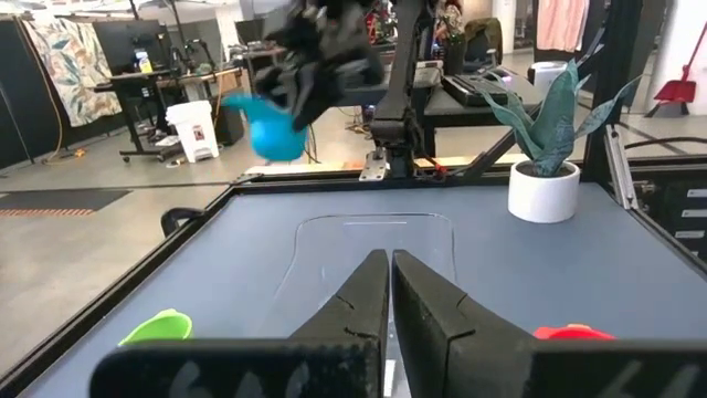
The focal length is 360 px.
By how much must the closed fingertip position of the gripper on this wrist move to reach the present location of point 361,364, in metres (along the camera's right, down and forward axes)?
(-0.010, -0.003, -0.074)

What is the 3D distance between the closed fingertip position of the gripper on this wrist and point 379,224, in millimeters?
505

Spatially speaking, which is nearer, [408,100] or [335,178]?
[408,100]

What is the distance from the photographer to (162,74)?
174.80 inches

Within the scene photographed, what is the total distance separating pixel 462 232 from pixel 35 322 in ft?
7.817

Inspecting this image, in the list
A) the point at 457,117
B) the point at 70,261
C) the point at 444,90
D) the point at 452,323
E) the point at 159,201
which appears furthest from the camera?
the point at 159,201

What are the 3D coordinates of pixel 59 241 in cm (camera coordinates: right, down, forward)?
(-229.6, 29.8, 273.0)

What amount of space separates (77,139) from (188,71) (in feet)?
6.079

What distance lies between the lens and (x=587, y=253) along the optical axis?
49.3cm

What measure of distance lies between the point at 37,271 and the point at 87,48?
3319mm

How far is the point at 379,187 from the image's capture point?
2.522 feet

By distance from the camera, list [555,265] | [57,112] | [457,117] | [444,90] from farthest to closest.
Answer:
[57,112] → [444,90] → [457,117] → [555,265]

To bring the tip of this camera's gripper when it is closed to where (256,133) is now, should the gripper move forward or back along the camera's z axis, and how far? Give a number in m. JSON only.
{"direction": "forward", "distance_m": 0.321}

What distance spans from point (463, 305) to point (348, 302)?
0.073ft

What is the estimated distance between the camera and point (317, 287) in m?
0.481

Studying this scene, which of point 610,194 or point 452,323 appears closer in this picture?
point 452,323

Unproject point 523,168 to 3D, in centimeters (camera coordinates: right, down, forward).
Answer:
(28.8, -5.9, 61.6)

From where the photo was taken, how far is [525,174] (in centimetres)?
61.1

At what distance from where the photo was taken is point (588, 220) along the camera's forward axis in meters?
0.571

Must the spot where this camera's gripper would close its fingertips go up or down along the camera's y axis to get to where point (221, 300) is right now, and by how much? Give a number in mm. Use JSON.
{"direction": "down", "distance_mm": 113}

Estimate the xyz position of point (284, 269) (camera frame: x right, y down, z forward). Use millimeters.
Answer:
(-108, 99, 535)

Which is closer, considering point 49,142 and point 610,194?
point 610,194

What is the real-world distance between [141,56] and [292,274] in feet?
16.537

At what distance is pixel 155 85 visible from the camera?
446.9 cm

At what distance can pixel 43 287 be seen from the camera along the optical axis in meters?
2.186

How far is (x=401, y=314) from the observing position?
8.7 cm

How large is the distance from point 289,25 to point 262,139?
0.133 meters
